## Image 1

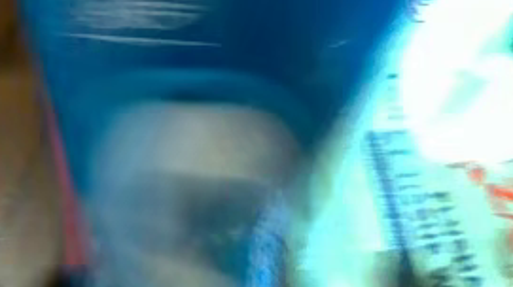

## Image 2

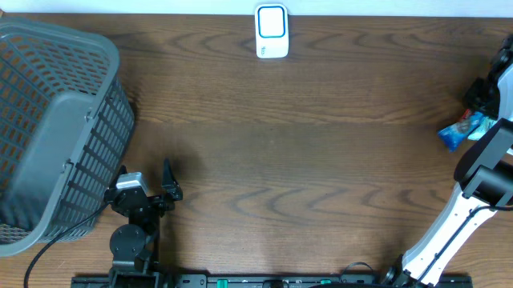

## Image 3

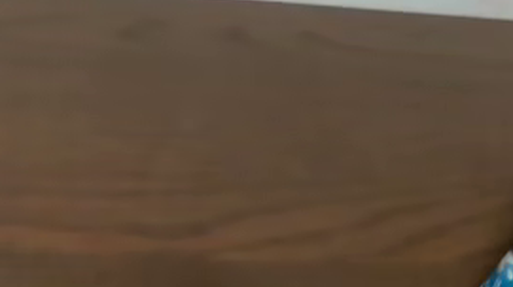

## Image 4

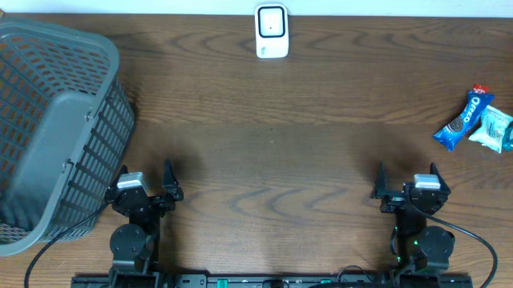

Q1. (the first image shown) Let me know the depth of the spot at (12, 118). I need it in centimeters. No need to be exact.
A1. 14 centimeters

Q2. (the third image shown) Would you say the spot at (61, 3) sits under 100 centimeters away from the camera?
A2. yes

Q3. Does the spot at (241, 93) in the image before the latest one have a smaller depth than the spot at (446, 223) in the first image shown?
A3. no

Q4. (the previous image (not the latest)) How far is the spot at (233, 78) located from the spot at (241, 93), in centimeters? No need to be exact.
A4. 2 centimeters

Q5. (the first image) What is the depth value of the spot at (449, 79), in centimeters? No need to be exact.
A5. 14 centimeters

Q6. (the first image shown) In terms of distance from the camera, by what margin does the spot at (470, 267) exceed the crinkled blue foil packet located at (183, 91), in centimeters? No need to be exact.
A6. 6 centimeters

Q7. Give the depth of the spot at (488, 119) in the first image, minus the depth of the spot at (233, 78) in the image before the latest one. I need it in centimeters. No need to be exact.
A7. -34 centimeters

